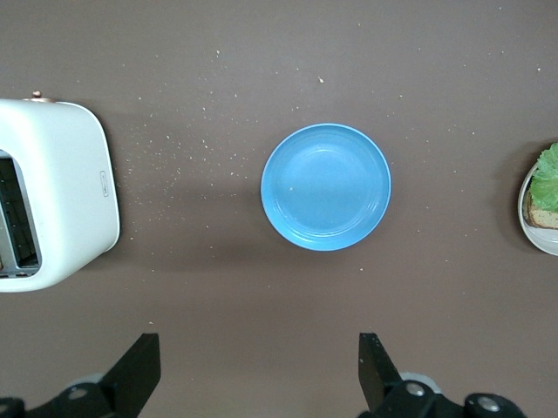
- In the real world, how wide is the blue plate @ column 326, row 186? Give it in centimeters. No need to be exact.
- ~20 centimeters
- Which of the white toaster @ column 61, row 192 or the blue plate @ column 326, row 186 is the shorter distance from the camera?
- the white toaster
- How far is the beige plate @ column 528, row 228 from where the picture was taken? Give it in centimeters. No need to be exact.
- ~55 centimeters
